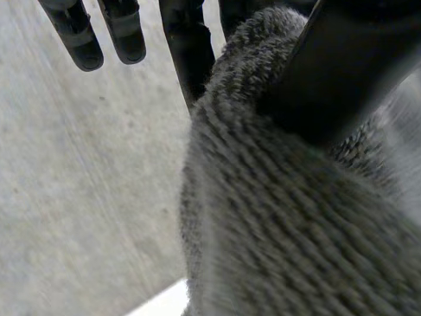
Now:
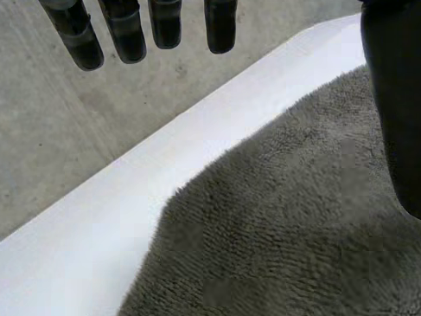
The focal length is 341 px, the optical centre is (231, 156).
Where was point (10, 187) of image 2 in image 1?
[73, 315]
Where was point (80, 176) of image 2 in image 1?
[126, 308]
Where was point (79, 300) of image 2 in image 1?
out of view
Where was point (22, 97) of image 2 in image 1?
[93, 245]
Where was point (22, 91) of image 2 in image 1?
[94, 241]
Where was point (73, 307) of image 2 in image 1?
out of view
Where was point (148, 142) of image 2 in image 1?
[184, 283]
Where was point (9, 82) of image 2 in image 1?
[86, 235]
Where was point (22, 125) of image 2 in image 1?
[89, 266]
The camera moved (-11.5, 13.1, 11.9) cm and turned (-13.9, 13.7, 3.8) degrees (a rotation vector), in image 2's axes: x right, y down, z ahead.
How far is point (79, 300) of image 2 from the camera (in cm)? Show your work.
In image 1: out of view, so can't triangulate
Depth ≈ 30.3 cm
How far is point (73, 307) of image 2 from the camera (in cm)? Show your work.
In image 1: out of view, so can't triangulate
Depth ≈ 29.8 cm
